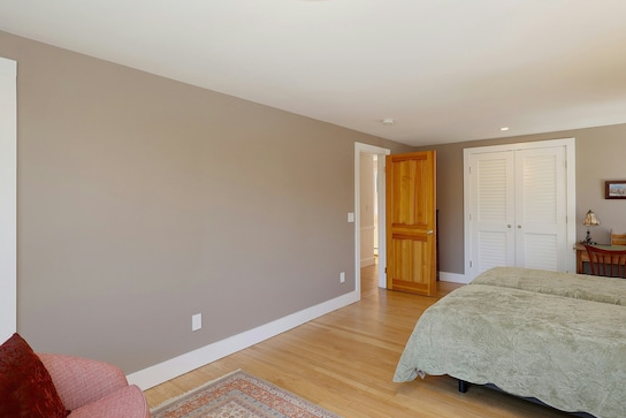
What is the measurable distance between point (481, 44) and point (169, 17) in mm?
1808

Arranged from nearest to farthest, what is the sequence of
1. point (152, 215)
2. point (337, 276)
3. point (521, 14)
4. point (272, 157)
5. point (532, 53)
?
point (521, 14) < point (532, 53) < point (152, 215) < point (272, 157) < point (337, 276)

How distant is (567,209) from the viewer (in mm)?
4498

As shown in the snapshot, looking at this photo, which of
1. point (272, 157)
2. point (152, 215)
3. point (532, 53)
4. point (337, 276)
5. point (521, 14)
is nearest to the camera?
point (521, 14)

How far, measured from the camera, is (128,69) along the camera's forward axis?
238cm

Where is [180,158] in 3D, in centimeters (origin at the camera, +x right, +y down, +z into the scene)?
(-105, -40, 266)

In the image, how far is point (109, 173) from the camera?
90.6 inches

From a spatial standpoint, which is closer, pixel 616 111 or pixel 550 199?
pixel 616 111

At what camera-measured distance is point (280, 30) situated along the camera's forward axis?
73.8 inches

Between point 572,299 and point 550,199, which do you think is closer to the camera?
point 572,299

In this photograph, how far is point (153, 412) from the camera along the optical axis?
2.17m

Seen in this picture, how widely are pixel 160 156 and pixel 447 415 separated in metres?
2.67

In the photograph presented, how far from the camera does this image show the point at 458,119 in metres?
3.90

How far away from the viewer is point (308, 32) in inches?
74.5

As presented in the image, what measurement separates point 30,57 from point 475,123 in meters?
4.28

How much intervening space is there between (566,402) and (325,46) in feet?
8.13

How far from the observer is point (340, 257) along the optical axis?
14.2 ft

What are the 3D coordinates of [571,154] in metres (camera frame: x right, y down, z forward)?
(3.49, -0.73, 4.45)

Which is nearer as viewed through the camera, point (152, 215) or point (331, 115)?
point (152, 215)

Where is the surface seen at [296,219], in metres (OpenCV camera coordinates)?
(-0.18, 0.11, 3.68)

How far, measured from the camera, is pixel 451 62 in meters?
2.29

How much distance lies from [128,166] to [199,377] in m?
1.68

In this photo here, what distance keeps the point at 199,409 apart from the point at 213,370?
535 millimetres
